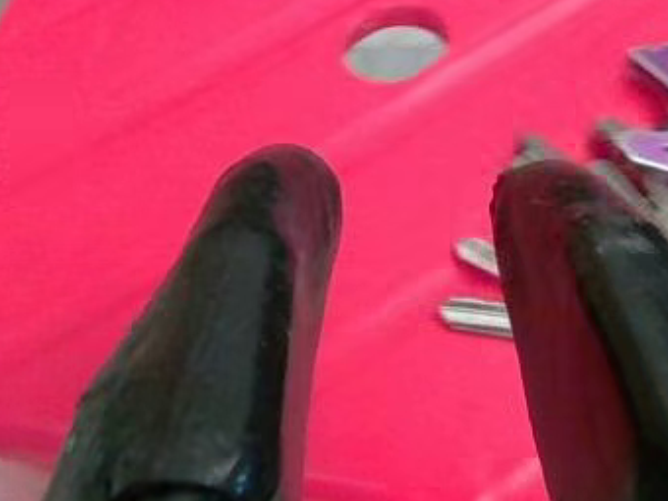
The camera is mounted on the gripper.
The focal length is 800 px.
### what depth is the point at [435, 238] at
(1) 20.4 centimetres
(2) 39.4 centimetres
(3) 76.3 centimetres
1

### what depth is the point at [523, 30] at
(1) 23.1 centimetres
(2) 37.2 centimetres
1

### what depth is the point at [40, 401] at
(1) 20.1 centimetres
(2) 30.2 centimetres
1

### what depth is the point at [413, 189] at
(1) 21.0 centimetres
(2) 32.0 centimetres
1

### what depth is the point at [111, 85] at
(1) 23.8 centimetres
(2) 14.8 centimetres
1

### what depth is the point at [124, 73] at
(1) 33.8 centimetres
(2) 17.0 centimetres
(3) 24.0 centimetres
3

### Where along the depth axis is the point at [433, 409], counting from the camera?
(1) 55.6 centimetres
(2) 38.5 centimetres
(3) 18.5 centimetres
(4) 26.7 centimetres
3

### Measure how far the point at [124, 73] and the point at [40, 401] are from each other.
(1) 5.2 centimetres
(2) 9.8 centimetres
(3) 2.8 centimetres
2

